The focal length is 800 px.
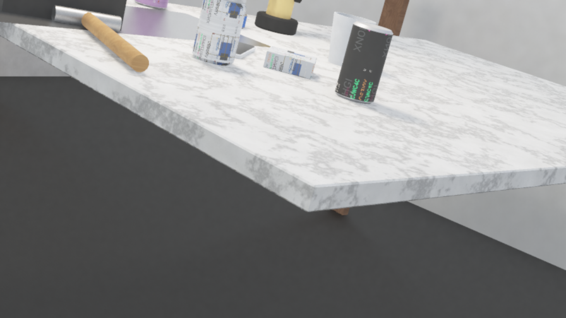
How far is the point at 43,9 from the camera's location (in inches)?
51.35

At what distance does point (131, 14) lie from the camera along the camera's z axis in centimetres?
159.5

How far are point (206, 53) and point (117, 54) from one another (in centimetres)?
18.1

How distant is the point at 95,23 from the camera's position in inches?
49.32

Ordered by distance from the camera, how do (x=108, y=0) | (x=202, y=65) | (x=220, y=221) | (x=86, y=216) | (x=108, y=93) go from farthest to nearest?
(x=220, y=221) → (x=86, y=216) → (x=108, y=0) → (x=202, y=65) → (x=108, y=93)

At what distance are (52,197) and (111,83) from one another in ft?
6.14

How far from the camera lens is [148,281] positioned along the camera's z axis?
2.37m

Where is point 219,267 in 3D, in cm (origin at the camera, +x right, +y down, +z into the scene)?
(-20.5, 35.2, 257.8)

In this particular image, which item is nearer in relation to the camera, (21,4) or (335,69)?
(21,4)

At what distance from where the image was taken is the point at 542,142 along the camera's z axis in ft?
4.46

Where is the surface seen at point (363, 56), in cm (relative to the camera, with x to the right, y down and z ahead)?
(12.7, -16.2, 125.8)

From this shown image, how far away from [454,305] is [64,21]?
189.1 centimetres

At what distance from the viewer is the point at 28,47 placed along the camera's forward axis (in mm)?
1177

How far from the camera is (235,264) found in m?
2.64

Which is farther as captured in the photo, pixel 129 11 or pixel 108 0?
pixel 129 11

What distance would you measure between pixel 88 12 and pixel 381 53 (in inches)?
19.07

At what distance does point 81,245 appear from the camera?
8.158ft

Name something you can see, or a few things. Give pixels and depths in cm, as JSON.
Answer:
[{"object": "box", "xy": [290, 62], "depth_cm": 137.8}, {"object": "can", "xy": [363, 62], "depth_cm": 126.0}, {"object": "hammer", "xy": [103, 33], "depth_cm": 120.5}]
